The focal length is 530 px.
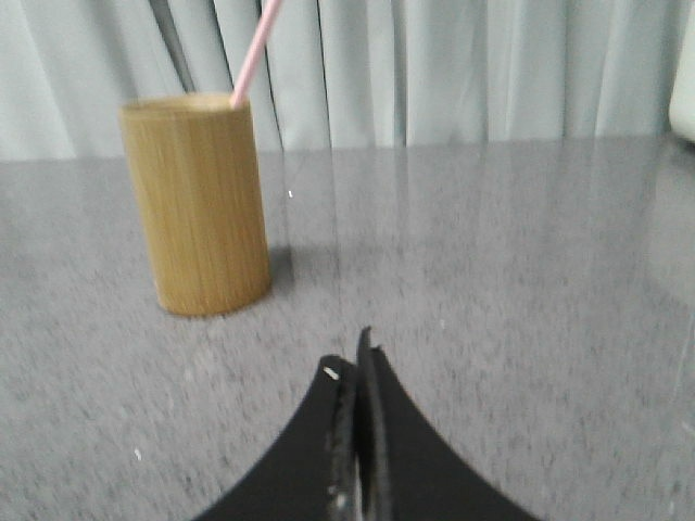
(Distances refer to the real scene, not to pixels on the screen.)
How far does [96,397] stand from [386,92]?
56.6 centimetres

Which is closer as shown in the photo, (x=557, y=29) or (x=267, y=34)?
(x=267, y=34)

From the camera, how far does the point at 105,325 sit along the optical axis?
0.355 m

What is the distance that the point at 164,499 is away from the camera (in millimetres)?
222

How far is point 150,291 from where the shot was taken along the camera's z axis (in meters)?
0.397

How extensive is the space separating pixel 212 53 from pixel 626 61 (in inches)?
21.16

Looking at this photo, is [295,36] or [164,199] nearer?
[164,199]

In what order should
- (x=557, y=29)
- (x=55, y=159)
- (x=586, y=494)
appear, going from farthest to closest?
(x=55, y=159)
(x=557, y=29)
(x=586, y=494)

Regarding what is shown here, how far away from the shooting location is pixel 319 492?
66 millimetres

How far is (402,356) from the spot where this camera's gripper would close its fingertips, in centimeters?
19.0

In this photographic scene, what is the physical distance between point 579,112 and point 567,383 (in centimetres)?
55.8

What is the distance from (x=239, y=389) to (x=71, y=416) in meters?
0.084

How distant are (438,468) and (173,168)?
10.99 inches

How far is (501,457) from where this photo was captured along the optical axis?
0.757ft

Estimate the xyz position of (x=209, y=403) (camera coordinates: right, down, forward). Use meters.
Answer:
(-0.069, 0.080, 0.276)

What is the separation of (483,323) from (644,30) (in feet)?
1.784

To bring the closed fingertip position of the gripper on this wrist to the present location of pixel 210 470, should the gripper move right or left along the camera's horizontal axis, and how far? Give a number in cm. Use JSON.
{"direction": "left", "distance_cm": 6.1}

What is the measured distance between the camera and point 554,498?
0.210 meters

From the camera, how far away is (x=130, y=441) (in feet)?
0.834

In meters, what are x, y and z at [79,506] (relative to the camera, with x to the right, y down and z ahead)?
(-0.109, 0.106, 0.222)

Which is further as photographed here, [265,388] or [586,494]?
[265,388]

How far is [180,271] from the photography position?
34.2cm

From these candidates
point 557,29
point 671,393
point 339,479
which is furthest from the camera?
point 557,29

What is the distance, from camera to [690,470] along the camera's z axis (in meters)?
0.217

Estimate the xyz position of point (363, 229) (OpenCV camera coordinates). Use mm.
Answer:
(17, -17, 482)

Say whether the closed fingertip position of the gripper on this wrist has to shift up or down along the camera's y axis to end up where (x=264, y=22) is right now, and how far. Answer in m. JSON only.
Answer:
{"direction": "up", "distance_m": 0.174}

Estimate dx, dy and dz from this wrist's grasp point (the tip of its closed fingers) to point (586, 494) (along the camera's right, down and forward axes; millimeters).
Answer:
(92, 65, 95)
